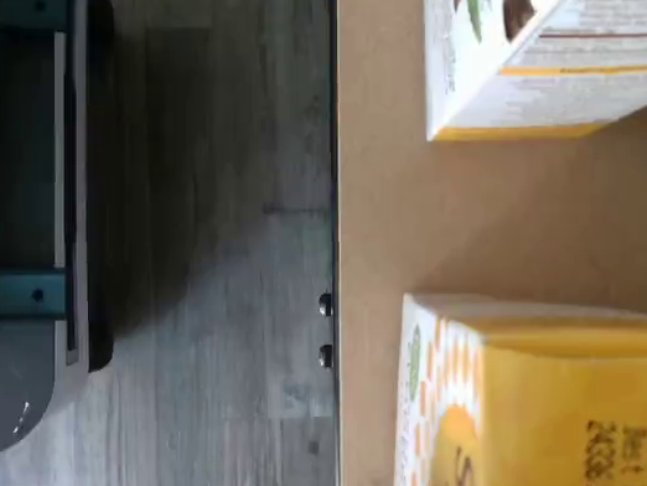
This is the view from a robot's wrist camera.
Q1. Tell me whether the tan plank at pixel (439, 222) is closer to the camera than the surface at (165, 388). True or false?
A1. true

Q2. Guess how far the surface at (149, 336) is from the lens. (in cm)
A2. 97.0 cm

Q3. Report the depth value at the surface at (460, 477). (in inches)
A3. 4.9 in

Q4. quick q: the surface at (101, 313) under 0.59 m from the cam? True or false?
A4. false

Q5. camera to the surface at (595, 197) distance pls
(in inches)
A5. 9.6 in

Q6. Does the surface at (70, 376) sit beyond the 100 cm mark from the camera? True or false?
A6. false

